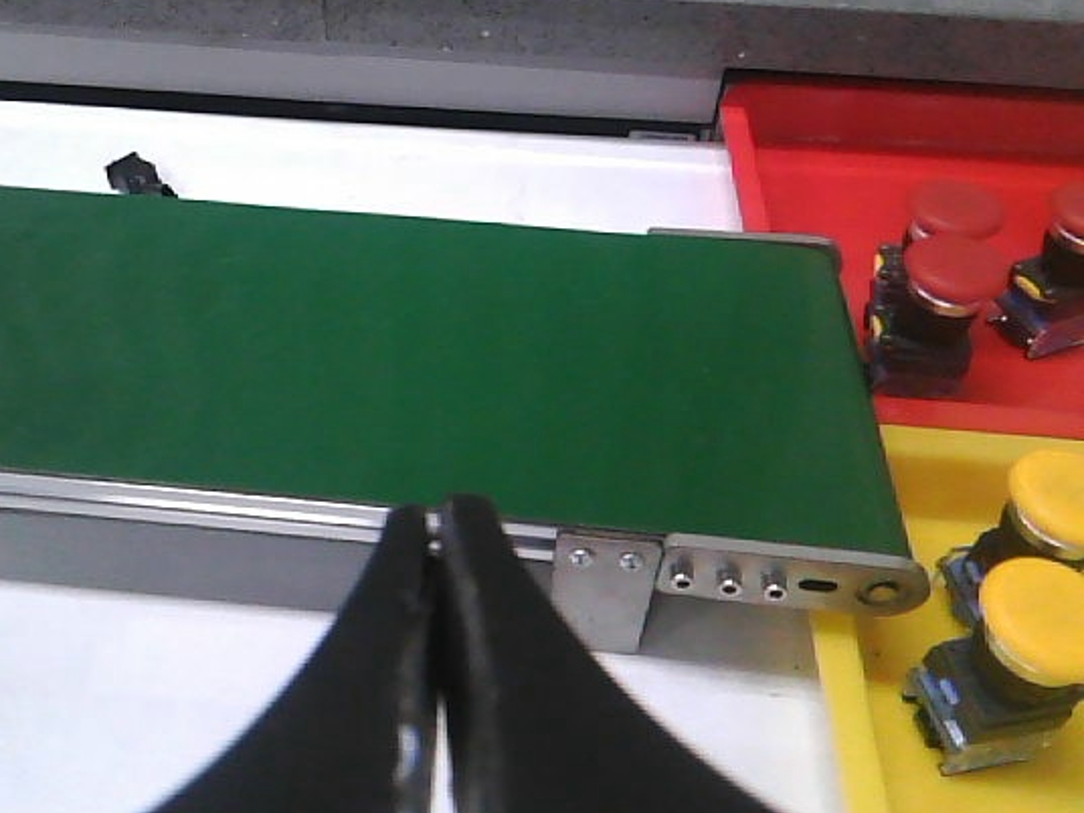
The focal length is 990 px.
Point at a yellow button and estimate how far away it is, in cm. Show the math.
Pixel: (1032, 597)
Opposite edges: (1032, 559), (1032, 682)
Span in the image = 682 − 559 = 123 px
Actual span ≈ 3.6 cm
Distance = focal length × actual span ÷ span in the image = 990 × 3.6 ÷ 123 = 29.0 cm
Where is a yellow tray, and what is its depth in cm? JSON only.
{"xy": [951, 472], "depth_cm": 38.7}
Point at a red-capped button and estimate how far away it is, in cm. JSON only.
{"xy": [959, 269], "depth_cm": 39.4}
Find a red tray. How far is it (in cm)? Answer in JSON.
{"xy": [830, 156], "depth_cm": 57.1}
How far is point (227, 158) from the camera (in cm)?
57.7
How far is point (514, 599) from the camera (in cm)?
8.8
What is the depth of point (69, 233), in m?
0.418
